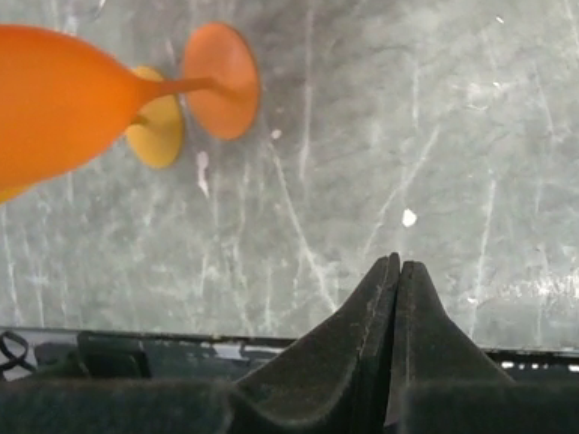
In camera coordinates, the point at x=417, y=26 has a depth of 31.7 cm.
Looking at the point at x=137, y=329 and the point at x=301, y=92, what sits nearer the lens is the point at x=301, y=92.
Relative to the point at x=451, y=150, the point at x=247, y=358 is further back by 17.3 cm.
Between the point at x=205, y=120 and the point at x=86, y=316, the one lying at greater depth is the point at x=86, y=316.
